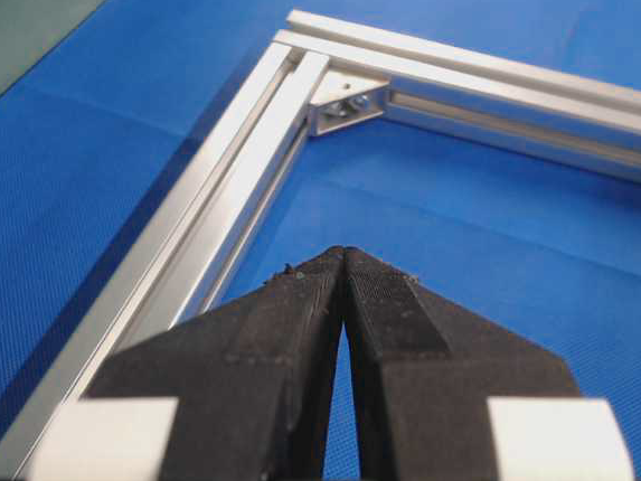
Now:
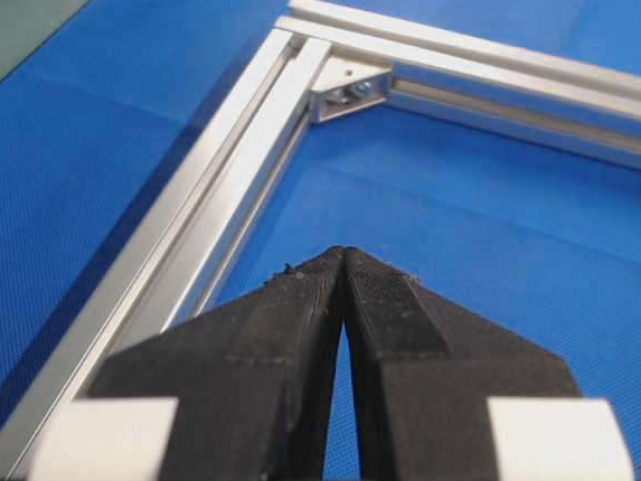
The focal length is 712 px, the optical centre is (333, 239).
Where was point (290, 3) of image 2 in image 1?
[289, 18]
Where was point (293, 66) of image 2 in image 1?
[292, 80]
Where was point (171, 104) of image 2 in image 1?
[172, 117]
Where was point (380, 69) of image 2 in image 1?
[379, 83]
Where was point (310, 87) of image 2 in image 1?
[308, 100]
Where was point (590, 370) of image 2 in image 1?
[589, 381]
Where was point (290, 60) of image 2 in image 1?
[288, 74]
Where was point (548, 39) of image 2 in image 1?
[545, 54]
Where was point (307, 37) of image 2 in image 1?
[305, 51]
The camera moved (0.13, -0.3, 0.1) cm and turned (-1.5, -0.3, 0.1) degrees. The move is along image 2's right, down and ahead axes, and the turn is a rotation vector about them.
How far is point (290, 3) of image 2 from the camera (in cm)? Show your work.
In image 1: (289, 18)
Lens distortion: small
With the camera's turn undone = (289, 18) rotated by (1.5, 0.3, -0.1) degrees = (292, -2)
Parallax in y = -2 − 3 = -5 px, too small to triangulate
Depth by eye ≈ 35.4 cm
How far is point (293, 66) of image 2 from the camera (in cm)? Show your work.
In image 1: (292, 80)
Lens distortion: small
With the camera's turn undone = (292, 80) rotated by (1.5, 0.3, -0.1) degrees = (295, 60)
Parallax in y = 60 − 66 = -6 px, too small to triangulate
Depth by eye ≈ 32.7 cm
